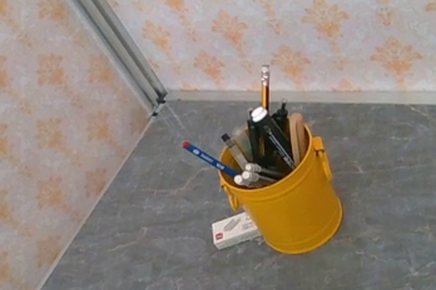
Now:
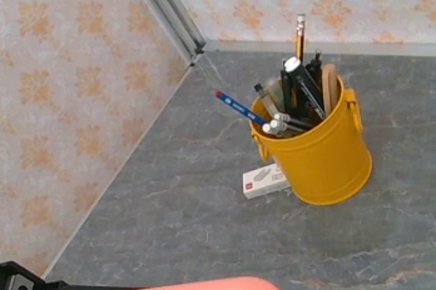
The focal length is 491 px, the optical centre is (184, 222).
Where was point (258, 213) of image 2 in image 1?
[230, 263]
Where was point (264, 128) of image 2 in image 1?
[236, 179]
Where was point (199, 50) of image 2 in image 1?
[161, 100]
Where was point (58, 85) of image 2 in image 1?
[17, 138]
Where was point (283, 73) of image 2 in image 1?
[250, 122]
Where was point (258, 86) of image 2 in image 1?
[225, 136]
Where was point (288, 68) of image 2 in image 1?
[255, 118]
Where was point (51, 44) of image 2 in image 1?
[11, 96]
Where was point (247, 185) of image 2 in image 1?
[217, 235]
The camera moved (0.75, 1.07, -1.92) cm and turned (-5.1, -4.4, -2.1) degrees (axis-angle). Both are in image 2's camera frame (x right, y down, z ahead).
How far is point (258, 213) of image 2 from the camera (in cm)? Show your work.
In image 1: (230, 263)
Lens distortion: small
Corrected for the turn = (230, 263) rotated by (5.1, 4.4, 2.1) degrees = (267, 222)
Disparity in x = 267 − 258 = 9 px, too small to triangulate
Estimated depth ≈ 57.8 cm
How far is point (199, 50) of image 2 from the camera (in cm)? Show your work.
In image 1: (161, 100)
Lens distortion: small
Corrected for the turn = (161, 100) rotated by (5.1, 4.4, 2.1) degrees = (204, 52)
Disparity in x = 204 − 199 = 5 px, too small to triangulate
Estimated depth ≈ 86.6 cm
